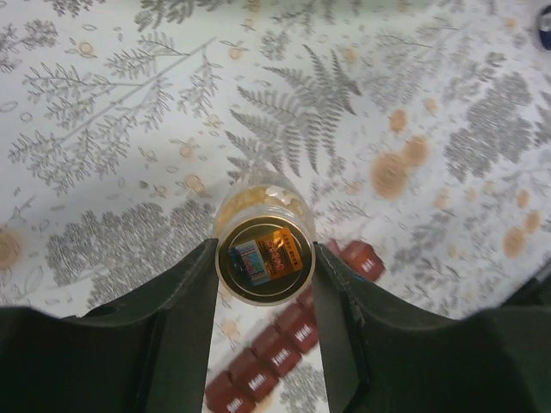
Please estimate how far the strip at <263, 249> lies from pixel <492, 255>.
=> Roughly 39.7 cm.
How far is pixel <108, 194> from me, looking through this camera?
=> Roughly 24.9 cm.
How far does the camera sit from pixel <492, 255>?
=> Roughly 41.2 cm.
